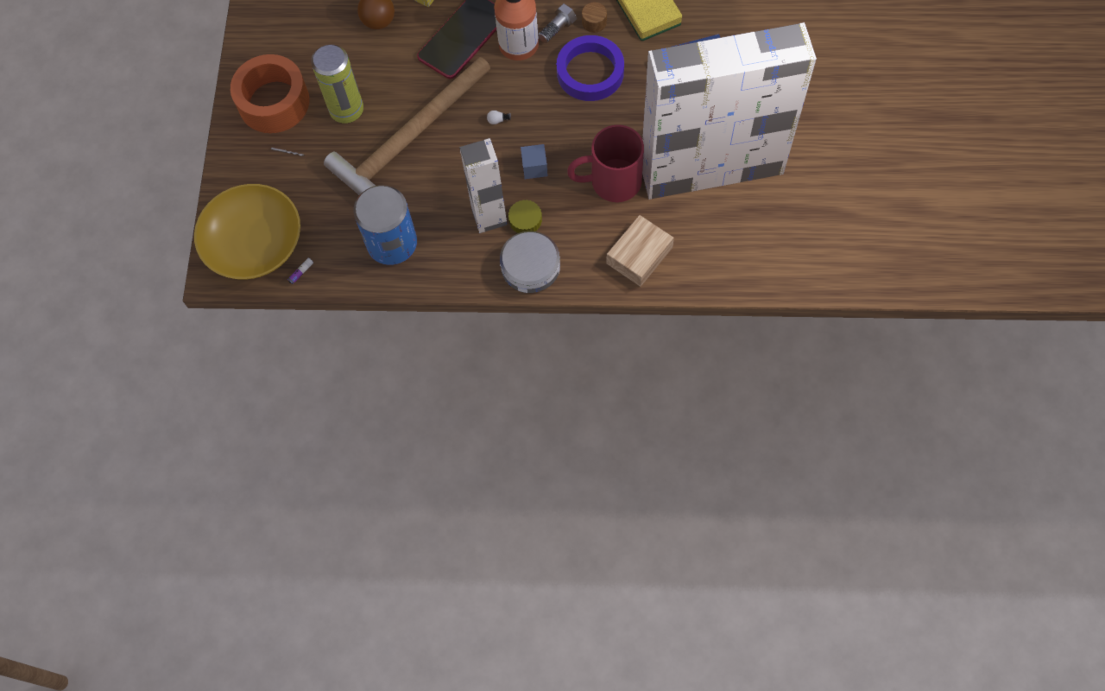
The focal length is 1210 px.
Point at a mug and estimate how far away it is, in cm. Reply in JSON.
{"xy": [615, 155], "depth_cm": 179.6}
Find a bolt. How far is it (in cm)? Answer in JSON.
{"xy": [558, 22], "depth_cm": 187.6}
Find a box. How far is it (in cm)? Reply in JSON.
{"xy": [723, 109], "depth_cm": 159.2}
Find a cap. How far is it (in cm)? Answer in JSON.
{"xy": [525, 216], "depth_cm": 176.1}
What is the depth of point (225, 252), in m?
1.77
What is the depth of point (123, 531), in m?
2.37
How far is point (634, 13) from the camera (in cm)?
187.7
